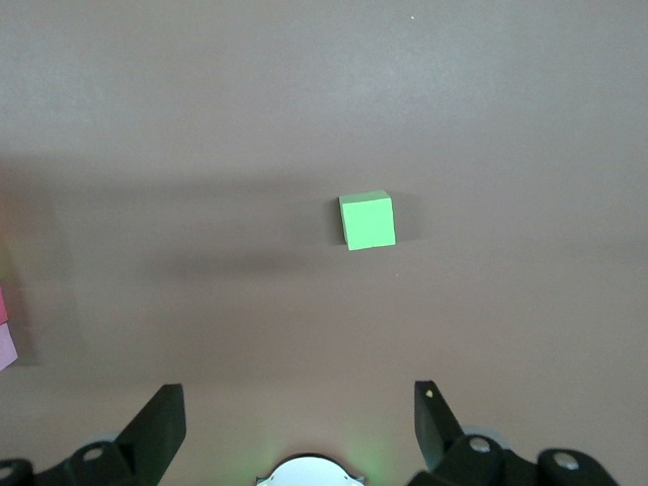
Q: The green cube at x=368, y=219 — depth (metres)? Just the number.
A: 0.478
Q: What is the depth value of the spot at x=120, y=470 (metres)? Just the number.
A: 0.095
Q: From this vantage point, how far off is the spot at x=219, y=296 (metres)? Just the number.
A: 0.571
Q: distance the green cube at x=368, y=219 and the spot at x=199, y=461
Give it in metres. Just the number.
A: 0.517
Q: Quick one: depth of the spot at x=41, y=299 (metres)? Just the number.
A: 0.574
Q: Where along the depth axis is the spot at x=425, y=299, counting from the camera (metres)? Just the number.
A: 0.572
